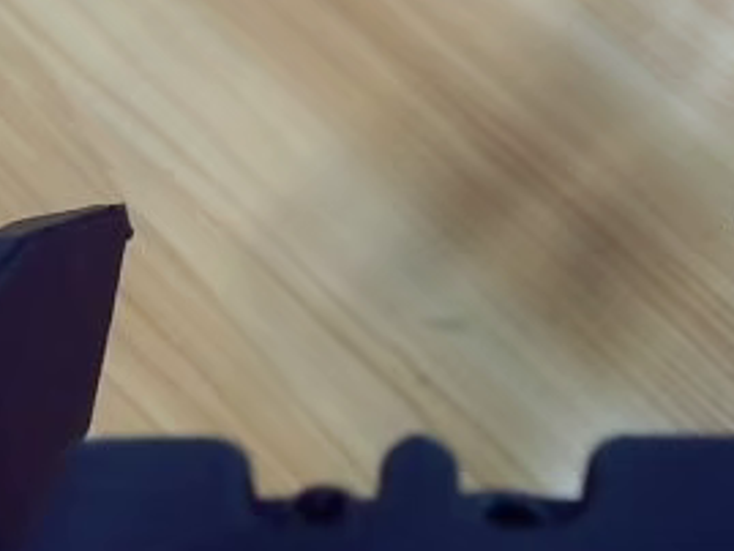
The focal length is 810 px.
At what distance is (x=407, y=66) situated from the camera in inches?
11.01

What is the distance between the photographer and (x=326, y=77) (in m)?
0.284

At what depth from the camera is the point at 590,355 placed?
255 mm

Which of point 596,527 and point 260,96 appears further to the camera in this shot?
point 260,96

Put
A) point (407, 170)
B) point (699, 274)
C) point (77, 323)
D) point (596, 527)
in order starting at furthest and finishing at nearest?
point (407, 170), point (699, 274), point (77, 323), point (596, 527)

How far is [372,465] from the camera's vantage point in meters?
0.262

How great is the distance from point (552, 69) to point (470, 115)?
3.2 centimetres

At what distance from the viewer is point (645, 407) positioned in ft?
0.819

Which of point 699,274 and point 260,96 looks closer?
point 699,274

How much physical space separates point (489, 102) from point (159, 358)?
14.2 cm

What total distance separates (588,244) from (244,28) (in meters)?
0.144

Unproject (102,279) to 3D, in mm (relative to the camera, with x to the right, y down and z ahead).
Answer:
(-37, 1, 115)

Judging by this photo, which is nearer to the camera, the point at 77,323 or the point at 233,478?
the point at 233,478

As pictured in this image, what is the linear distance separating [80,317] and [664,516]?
81 millimetres

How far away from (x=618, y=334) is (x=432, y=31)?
121 mm

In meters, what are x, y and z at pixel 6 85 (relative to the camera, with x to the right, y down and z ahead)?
(-0.133, -0.071, 0.307)

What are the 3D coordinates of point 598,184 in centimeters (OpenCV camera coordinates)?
(7.6, -3.0, 26.2)

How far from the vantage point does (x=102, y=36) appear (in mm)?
303

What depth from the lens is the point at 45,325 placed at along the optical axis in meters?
0.099

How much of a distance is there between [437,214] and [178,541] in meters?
0.222

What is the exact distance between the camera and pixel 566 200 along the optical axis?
26.3 centimetres

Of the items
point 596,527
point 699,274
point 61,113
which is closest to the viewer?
point 596,527

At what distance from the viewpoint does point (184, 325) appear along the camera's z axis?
0.281 metres
